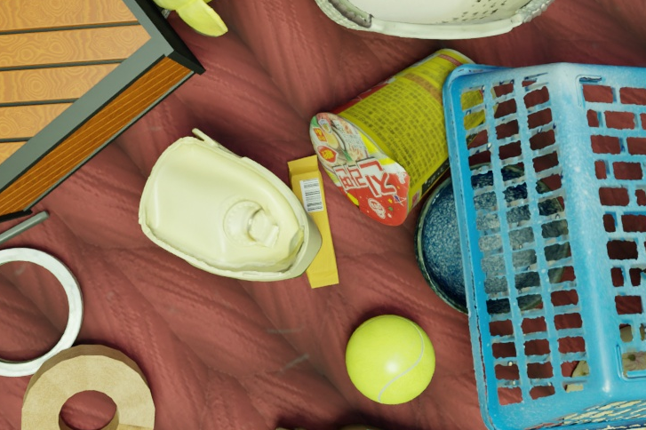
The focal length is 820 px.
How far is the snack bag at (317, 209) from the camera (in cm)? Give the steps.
Endpoints: (303, 157), (323, 286)
True size: about 10.0 cm
Apparent size = sqrt((323 - 303)^2 + (286 - 157)^2) = 131 px
Distance = focal length * true size / apparent size = 820 * 10.0 / 131 = 62.6 cm
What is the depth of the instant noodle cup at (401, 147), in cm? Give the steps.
Endpoints: (312, 145), (472, 62)
True size: about 13.4 cm
Apparent size = sqrt((472 - 312)^2 + (145 - 62)^2) = 180 px
Distance = focal length * true size / apparent size = 820 * 13.4 / 180 = 61.0 cm
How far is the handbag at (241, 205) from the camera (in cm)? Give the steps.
Endpoints: (151, 170), (312, 261)
True size: about 12.8 cm
Apparent size = sqrt((312 - 151)^2 + (261 - 170)^2) = 185 px
Distance = focal length * true size / apparent size = 820 * 12.8 / 185 = 56.7 cm
